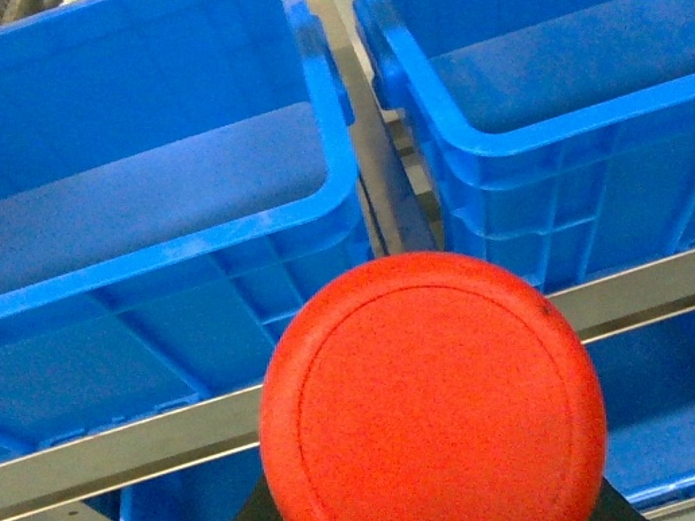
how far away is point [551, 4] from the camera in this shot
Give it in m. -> Around 0.546 metres.
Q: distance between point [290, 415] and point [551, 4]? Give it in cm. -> Around 59.8 centimetres.
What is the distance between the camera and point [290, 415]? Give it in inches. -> Around 2.4 inches.
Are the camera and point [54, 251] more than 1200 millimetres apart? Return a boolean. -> False
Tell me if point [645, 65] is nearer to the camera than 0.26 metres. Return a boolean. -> False
